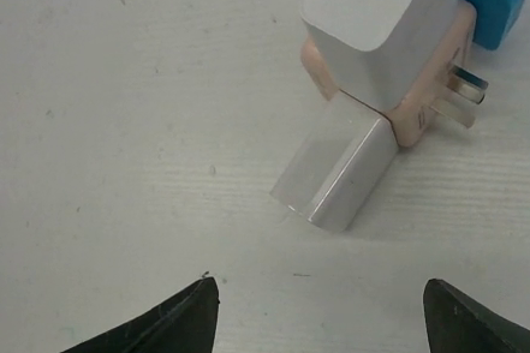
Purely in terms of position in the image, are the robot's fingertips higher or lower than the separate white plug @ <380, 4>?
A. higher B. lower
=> B.
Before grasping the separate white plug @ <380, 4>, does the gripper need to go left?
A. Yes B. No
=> B.
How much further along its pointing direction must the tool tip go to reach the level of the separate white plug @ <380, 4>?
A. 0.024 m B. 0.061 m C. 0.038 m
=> B.
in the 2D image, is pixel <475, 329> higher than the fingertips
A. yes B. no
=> B.
